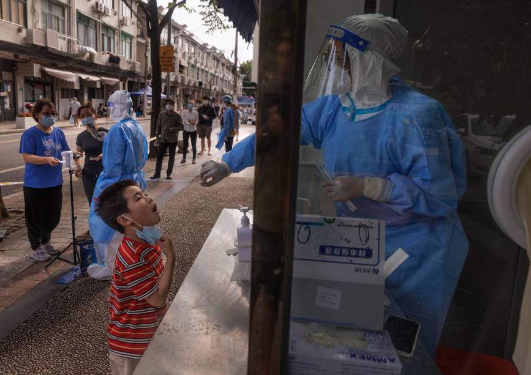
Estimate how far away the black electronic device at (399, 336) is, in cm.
135.4
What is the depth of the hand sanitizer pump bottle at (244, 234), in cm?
225.2
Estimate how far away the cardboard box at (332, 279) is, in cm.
128.9
